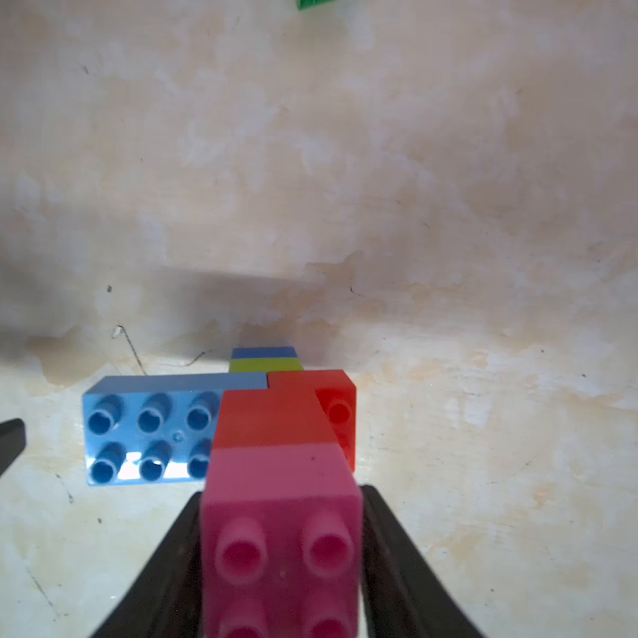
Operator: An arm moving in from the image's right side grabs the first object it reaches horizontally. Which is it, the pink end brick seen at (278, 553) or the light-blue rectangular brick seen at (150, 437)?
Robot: The pink end brick.
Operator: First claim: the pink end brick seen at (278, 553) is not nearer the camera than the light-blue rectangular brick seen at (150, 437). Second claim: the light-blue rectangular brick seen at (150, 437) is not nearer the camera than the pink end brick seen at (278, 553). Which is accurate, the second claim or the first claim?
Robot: The second claim.
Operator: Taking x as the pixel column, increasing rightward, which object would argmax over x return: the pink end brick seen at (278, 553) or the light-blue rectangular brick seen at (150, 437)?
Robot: The pink end brick.
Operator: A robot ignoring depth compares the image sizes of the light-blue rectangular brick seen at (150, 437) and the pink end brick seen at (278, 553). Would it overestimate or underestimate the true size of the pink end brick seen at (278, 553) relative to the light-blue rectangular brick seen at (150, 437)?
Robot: Overestimate.
